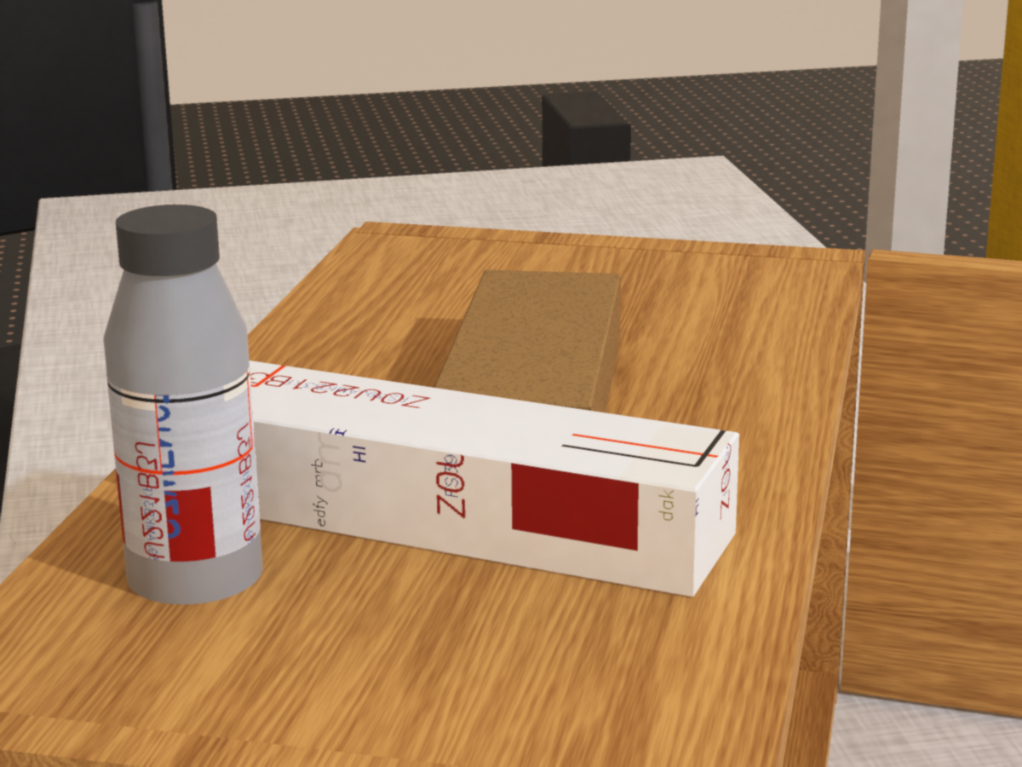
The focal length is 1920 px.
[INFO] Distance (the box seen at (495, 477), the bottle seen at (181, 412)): 10 cm
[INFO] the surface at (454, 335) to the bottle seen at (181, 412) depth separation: 24 cm
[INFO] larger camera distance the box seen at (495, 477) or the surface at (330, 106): The surface at (330, 106)
